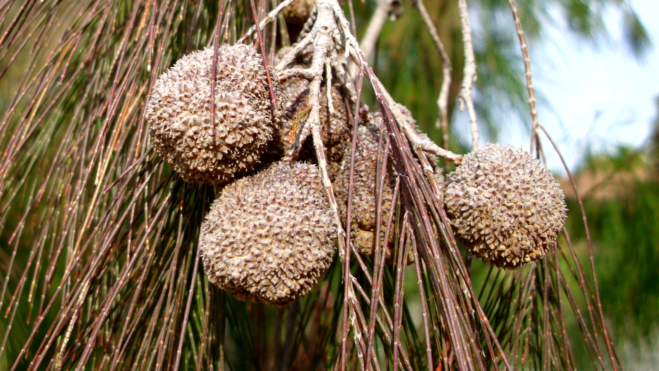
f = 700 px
the cluster of seed cone at (291, 195) tip-to-tip length: 7.9 cm
the spiky brown cone at (230, 115) - width: 2.4 cm
range to the cluster of seed cone at (291, 195): 12.9 cm
